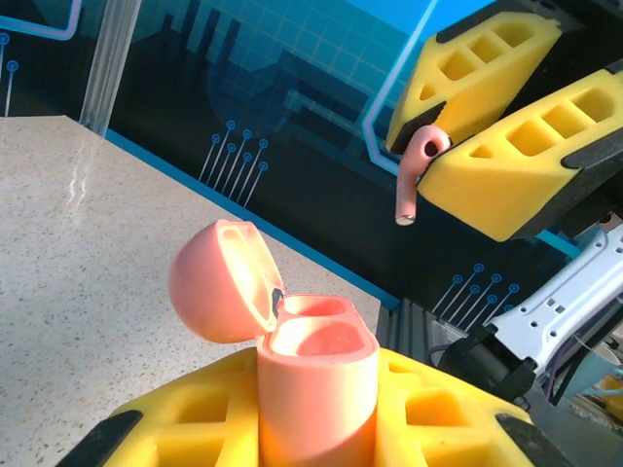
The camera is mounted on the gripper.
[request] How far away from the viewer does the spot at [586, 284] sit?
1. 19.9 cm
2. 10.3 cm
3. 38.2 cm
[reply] 3
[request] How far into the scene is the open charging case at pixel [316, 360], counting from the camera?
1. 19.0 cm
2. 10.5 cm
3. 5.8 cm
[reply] 3
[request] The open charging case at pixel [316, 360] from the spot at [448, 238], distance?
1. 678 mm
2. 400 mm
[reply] 1
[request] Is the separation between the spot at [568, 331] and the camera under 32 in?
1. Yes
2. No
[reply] 1
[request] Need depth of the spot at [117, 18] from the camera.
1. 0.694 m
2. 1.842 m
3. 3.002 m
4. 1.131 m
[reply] 1
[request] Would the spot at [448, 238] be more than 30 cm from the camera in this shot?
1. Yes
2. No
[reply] 1
